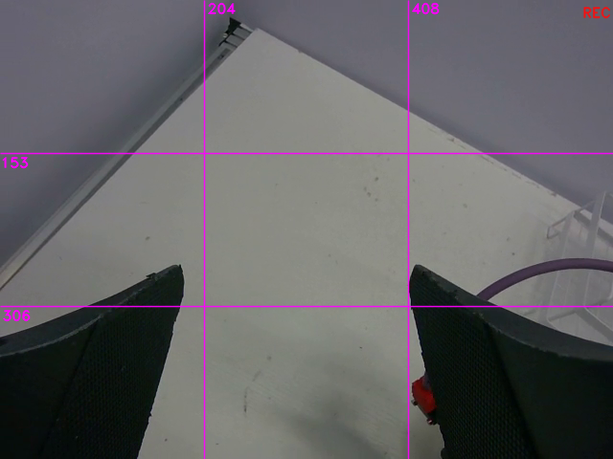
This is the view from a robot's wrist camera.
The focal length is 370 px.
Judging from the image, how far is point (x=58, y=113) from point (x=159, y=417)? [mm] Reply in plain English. I'd say 325 mm.
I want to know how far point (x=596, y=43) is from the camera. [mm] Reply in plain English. About 546 mm from the camera.
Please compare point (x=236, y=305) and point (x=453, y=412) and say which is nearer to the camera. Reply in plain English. Point (x=453, y=412) is closer.
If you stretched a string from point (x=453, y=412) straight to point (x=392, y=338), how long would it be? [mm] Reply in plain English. The distance is about 371 mm.
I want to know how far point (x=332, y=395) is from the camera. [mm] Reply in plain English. 401 mm, roughly.
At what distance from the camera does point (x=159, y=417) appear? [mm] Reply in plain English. It's roughly 343 mm from the lens.
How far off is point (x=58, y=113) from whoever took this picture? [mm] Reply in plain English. Its depth is about 388 mm.
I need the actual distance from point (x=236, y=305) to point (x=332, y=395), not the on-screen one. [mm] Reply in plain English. They're about 144 mm apart.
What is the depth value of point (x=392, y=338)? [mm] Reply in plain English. That's 459 mm.
